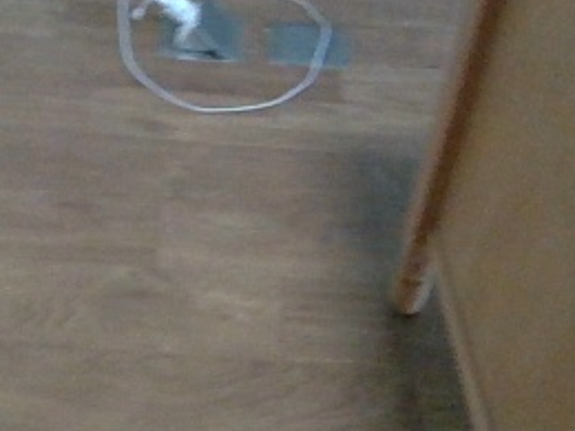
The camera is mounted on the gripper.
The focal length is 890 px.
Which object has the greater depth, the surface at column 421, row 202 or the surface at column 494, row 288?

The surface at column 421, row 202.

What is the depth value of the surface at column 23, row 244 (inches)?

~37.9 in.

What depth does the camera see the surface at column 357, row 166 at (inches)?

~45.0 in.

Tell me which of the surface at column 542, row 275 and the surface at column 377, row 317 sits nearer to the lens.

The surface at column 542, row 275.

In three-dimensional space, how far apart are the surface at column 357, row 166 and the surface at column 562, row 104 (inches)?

~23.6 in.

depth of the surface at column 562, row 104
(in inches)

~21.6 in.

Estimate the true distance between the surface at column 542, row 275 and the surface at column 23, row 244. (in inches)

~23.4 in.

